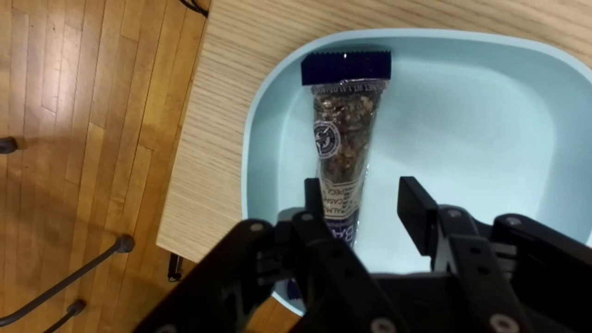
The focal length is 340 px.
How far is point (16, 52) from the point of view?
3.619 feet

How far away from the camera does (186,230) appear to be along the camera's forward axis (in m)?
0.259

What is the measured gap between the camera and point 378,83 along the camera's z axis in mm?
169

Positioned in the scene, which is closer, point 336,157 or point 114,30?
point 336,157

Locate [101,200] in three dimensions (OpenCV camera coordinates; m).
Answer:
(-0.717, 0.123, 1.238)

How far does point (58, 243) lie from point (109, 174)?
0.450 m

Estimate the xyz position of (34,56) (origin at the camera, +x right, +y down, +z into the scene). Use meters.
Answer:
(-0.848, -0.357, 1.094)

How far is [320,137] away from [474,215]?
4.36 inches

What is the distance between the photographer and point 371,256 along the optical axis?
23.4 cm

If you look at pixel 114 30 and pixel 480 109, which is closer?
pixel 480 109

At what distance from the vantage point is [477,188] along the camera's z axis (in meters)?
0.203

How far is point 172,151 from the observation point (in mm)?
1109

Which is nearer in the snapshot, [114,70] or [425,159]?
[425,159]

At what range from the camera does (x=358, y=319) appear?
7.1 centimetres

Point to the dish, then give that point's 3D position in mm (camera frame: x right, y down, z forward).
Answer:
(466,125), at (95, -24, 191)

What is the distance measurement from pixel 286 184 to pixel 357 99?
8.0 centimetres

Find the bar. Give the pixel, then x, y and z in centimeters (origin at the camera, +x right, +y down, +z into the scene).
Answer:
(344,132), at (2.4, -1.8, 17.7)

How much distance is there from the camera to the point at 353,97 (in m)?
0.170

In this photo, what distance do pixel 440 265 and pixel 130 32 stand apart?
1.126 meters
